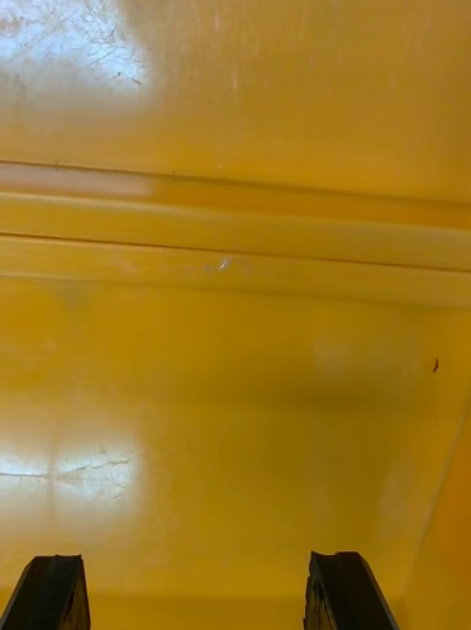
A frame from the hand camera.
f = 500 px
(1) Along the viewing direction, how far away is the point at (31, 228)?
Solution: 17.3 cm
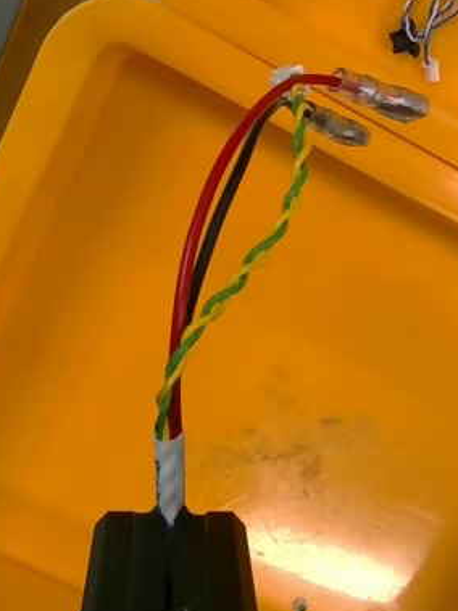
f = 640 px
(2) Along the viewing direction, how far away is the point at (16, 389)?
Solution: 30.8 cm
